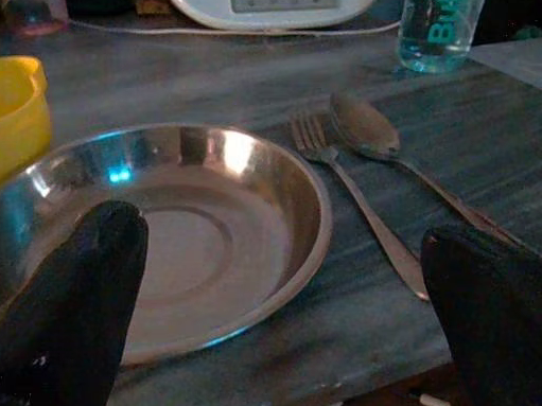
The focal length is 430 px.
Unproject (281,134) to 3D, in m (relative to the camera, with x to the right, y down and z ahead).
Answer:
(0.007, -0.048, 0.300)

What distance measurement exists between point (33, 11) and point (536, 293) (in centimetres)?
57.2

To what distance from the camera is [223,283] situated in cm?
18.9

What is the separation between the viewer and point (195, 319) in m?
0.173

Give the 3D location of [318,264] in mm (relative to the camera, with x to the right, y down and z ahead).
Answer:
(18, 24, 167)

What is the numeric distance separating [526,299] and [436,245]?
0.028 m

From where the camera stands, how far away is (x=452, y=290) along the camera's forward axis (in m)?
0.089

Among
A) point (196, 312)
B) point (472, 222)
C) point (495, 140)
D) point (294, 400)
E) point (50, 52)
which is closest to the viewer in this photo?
point (294, 400)

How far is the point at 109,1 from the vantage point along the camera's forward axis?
1.783 ft

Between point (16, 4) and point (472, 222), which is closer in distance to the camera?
point (472, 222)

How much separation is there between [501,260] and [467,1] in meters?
0.368

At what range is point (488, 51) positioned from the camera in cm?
47.7

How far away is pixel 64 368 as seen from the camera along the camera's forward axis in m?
0.062

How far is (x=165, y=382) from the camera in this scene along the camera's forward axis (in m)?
0.152

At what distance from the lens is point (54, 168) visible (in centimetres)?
21.3

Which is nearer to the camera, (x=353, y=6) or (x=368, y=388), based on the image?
(x=368, y=388)

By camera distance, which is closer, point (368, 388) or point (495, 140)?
point (368, 388)

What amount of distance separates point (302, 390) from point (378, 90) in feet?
0.933

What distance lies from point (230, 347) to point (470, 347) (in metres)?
0.102

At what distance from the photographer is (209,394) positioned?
0.490ft

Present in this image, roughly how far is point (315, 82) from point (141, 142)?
0.199 meters

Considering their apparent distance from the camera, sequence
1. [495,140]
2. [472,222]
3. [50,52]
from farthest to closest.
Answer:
1. [50,52]
2. [495,140]
3. [472,222]

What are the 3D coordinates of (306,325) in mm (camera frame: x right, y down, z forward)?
(14, 50, 173)
